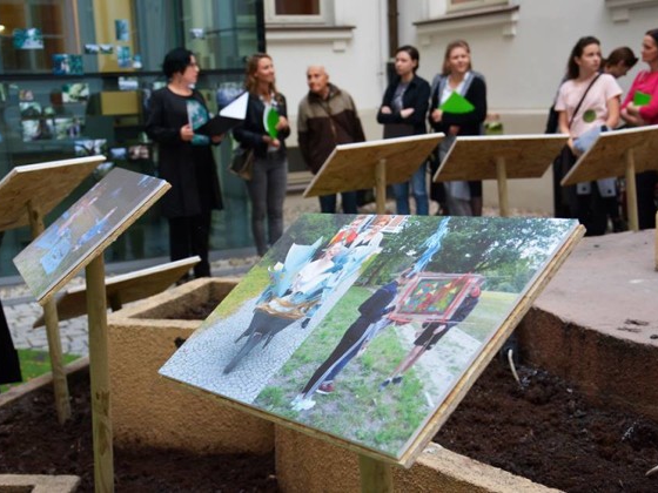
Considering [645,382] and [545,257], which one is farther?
[645,382]

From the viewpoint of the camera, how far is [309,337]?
2.11 metres

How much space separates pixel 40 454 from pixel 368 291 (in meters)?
2.26

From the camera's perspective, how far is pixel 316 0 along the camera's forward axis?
13574 mm

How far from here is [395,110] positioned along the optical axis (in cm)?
906

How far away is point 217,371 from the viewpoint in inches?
87.7

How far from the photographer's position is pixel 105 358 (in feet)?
9.81

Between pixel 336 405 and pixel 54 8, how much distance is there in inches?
288

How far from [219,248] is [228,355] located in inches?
289

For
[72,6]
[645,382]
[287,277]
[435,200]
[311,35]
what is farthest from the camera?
[311,35]

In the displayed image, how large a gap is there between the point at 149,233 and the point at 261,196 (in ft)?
4.21

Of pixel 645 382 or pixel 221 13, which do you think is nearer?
pixel 645 382

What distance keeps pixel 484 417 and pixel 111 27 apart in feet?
20.5

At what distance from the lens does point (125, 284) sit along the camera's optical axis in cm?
449

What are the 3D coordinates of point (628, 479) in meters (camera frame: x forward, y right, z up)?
(2.96, 0.86, -0.67)

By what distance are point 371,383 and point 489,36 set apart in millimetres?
10586

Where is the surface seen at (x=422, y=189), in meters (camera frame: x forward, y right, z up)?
(9.50, 0.86, 0.53)

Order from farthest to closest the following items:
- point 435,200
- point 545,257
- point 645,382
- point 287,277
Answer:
point 435,200 → point 645,382 → point 287,277 → point 545,257

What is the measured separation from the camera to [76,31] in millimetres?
8576

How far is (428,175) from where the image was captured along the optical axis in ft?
39.1

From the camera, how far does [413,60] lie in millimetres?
8936

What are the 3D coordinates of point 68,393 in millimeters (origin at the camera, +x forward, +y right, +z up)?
(4398, -1109, -628)

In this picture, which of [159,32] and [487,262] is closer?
[487,262]
